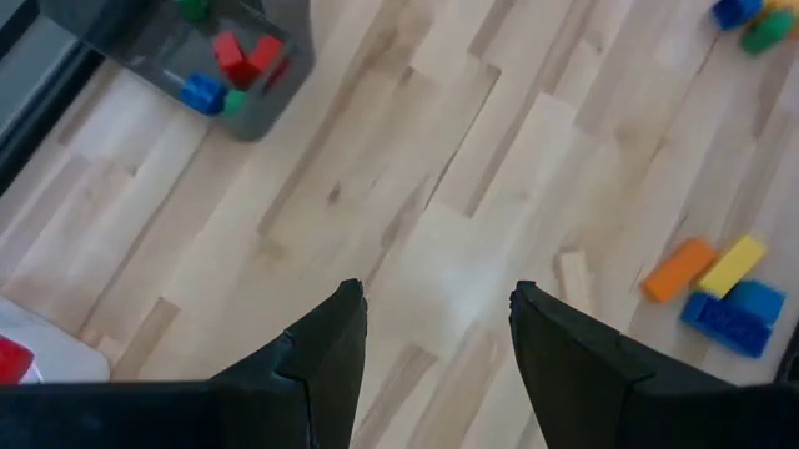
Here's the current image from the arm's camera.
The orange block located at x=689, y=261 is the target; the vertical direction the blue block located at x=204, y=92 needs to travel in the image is down.
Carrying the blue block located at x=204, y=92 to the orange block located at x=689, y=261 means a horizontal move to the right in the frame.
